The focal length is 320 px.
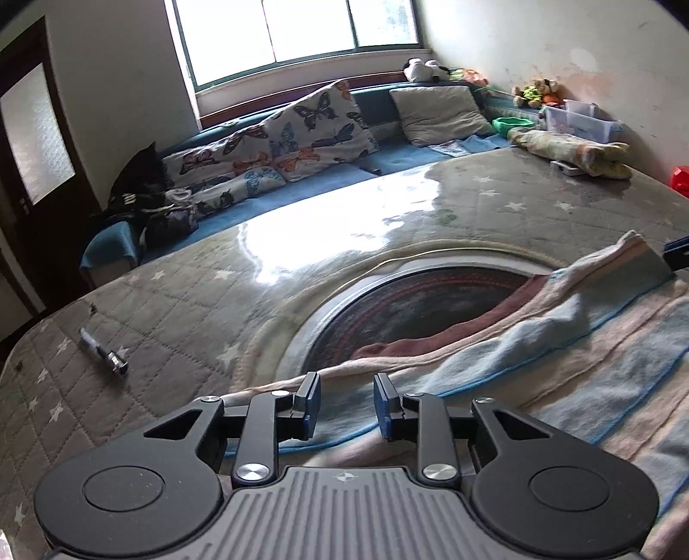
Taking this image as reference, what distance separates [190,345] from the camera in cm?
24.2

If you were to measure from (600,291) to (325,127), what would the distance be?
5.555 feet

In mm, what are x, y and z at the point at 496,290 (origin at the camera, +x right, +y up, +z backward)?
(119, 9, -236)

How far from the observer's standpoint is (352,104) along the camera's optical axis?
156.4 centimetres

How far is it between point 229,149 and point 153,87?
0.667 meters

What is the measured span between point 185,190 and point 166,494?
5.195ft

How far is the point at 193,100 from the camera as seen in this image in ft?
5.073

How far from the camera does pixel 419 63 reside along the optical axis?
167.3 cm

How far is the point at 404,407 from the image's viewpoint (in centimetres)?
11.1

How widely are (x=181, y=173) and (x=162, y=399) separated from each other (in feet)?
5.268

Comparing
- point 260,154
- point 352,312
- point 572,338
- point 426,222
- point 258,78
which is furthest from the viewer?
point 258,78

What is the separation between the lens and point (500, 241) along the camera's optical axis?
11.01 inches

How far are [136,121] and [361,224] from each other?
182.4 cm

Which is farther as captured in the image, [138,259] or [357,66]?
[357,66]

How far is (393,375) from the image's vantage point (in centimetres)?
17.9

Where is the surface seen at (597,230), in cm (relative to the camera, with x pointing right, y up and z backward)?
(28.0, 8.1, -26.9)

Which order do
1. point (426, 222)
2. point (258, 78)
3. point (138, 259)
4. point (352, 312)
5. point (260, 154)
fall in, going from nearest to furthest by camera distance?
point (352, 312) < point (426, 222) < point (138, 259) < point (260, 154) < point (258, 78)

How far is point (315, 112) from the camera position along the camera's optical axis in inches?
59.78

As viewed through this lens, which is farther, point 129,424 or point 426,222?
point 426,222

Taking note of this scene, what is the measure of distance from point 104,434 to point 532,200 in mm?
500

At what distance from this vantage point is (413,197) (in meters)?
0.375

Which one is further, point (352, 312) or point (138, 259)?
point (138, 259)

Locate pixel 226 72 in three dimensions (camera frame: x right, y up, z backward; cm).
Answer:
(-94.8, 180.5, -189.3)
